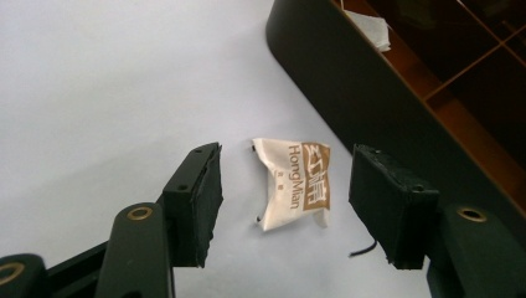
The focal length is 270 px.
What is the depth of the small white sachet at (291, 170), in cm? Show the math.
Physical span: about 4.4 cm
Endpoints: (291, 142), (291, 221)
Span in pixels = 221 - 142 = 79 px
Distance from the camera = focal length * physical span / span in pixels = 270 * 4.4 / 79 = 15.0 cm
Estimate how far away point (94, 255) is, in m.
0.062
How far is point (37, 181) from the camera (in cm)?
12.4
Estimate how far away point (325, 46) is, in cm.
15.2
